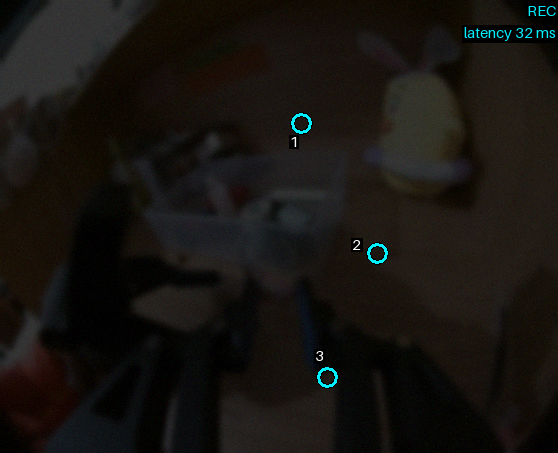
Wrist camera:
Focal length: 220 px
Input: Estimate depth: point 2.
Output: 215 mm
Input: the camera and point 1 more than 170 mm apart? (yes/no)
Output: Yes
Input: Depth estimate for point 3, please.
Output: 134 mm
